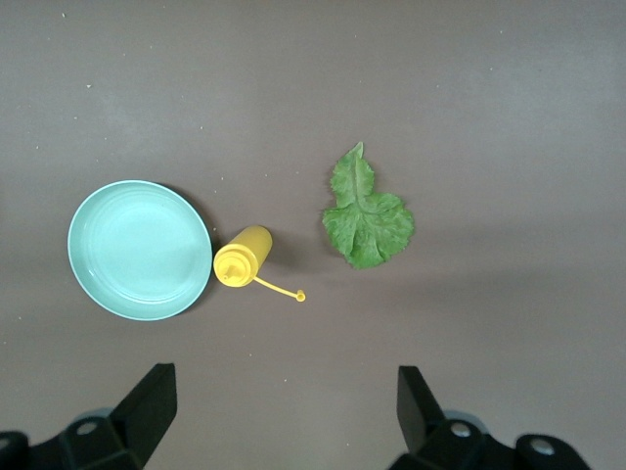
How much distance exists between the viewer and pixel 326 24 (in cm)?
48.5

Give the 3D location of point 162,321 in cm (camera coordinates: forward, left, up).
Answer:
(56.5, 22.9, -12.7)

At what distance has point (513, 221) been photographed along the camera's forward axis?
0.536 meters

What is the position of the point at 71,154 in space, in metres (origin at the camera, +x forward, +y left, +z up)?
(0.515, 0.335, 0.114)

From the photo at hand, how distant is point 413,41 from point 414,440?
1.626 feet

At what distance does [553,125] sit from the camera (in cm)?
51.0

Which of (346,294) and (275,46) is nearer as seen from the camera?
(275,46)

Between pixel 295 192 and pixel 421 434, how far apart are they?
17.09 inches

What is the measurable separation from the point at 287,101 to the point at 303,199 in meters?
0.132

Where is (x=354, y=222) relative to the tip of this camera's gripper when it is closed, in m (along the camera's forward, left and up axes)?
(0.359, -0.064, 0.079)

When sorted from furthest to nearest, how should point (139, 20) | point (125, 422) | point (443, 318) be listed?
point (443, 318) → point (139, 20) → point (125, 422)

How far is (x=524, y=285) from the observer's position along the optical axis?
55.4 cm

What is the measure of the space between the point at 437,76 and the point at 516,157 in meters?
0.156

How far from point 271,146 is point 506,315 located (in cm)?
42.4

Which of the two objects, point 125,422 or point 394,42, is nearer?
point 125,422

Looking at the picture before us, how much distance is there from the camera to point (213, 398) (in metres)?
0.590

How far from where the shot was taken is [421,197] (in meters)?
0.530

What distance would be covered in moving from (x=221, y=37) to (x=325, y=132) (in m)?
0.180

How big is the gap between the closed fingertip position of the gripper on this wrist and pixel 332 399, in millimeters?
471

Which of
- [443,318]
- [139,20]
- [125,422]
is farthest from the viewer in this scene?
[443,318]

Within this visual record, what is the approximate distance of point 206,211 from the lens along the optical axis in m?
0.532

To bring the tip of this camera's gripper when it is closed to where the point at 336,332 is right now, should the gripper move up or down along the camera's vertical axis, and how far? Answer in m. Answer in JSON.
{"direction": "down", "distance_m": 0.083}

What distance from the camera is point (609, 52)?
0.492 meters

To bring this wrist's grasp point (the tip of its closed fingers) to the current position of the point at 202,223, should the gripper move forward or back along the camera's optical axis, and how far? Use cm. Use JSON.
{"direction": "forward", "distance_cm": 34.3}

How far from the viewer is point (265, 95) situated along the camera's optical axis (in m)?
0.502

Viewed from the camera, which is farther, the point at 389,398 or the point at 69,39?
the point at 389,398

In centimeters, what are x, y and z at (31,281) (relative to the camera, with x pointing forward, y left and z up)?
(55.2, 41.8, -6.6)
